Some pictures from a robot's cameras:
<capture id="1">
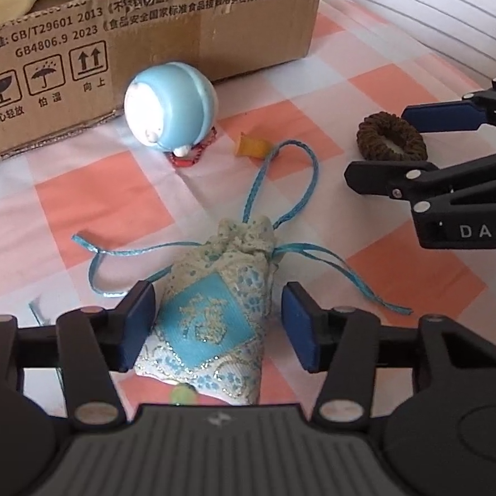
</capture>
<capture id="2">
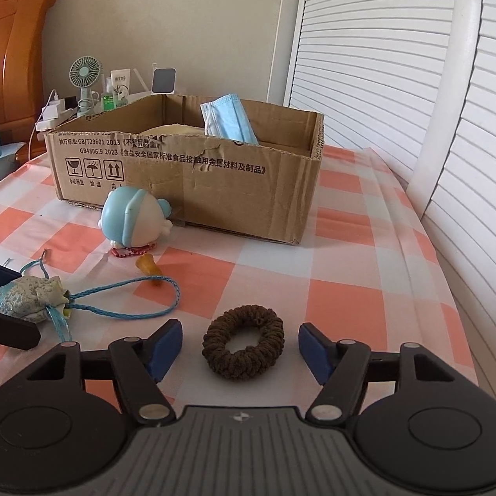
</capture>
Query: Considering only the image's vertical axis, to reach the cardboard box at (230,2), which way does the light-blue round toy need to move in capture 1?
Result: up
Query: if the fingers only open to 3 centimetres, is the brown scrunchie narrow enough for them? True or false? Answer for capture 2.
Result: False.
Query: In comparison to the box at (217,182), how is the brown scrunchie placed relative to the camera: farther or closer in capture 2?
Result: closer
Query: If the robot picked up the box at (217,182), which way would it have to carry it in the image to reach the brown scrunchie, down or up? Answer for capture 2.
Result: down
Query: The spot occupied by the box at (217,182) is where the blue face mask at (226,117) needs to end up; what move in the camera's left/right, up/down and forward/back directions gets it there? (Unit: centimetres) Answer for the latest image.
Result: 0.0 left, 11.3 down, 10.8 back
